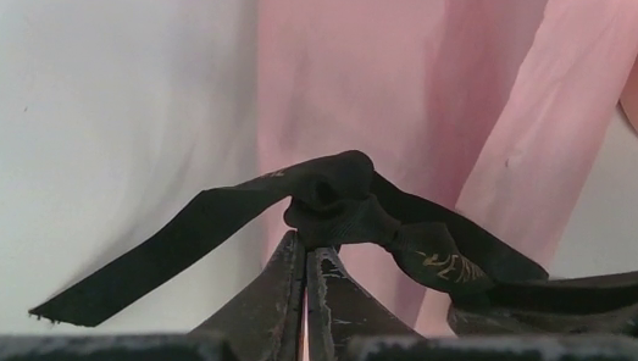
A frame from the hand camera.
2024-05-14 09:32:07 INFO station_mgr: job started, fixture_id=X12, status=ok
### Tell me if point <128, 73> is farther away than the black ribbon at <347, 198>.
Yep

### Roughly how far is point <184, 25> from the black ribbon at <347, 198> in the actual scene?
8.7 inches

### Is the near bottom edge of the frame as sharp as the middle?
No, the bottom edge is noticeably blurrier than the middle.

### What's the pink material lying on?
A white surface

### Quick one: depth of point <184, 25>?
12.9 inches

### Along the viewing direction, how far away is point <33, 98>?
11.4 inches

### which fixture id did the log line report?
The log line reported fixture id X12.

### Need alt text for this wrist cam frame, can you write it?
Gripper jaws at a knotted black ribbon above pink and white surfaces.

